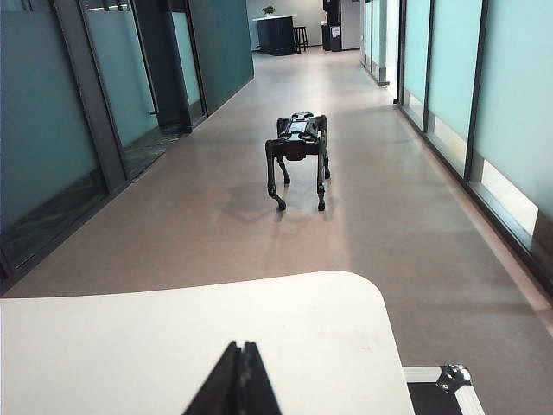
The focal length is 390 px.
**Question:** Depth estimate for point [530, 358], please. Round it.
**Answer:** 1.2 m.

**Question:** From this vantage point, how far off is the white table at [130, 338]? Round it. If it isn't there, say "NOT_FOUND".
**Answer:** 0.4 m.

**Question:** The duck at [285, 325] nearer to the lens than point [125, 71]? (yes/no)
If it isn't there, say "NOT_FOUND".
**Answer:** NOT_FOUND

